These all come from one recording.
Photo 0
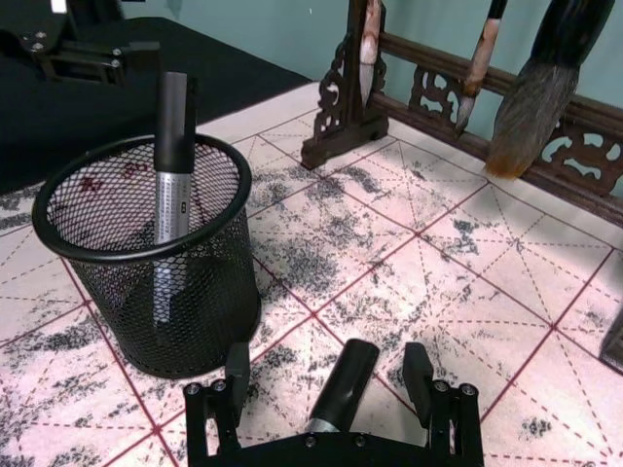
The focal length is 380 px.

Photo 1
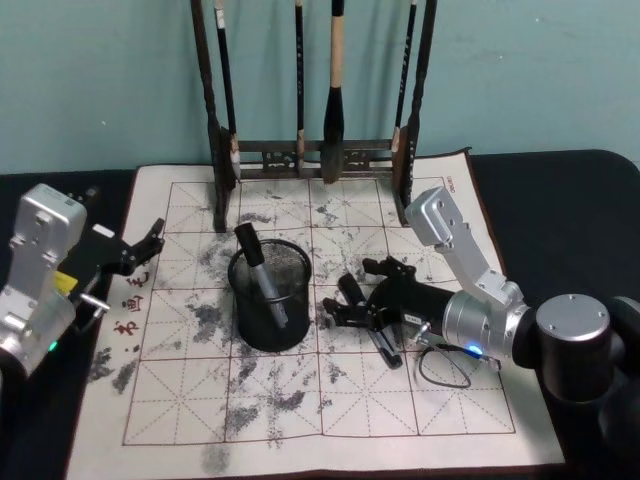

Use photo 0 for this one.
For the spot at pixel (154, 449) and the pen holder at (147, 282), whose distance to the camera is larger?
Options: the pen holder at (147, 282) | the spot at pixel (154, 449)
the spot at pixel (154, 449)
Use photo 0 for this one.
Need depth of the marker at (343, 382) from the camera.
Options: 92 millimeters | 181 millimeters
181 millimeters
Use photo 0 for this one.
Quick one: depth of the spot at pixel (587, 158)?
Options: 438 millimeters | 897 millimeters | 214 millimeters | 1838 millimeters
214 millimeters
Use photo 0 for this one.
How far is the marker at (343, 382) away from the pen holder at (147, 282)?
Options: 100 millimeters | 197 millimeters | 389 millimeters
100 millimeters
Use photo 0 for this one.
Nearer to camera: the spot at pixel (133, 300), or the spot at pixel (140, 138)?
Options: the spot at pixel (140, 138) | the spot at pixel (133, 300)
the spot at pixel (133, 300)
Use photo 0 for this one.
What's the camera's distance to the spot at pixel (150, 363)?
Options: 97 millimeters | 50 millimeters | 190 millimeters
190 millimeters
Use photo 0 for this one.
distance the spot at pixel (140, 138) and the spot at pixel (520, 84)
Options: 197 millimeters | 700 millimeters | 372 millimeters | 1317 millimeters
197 millimeters
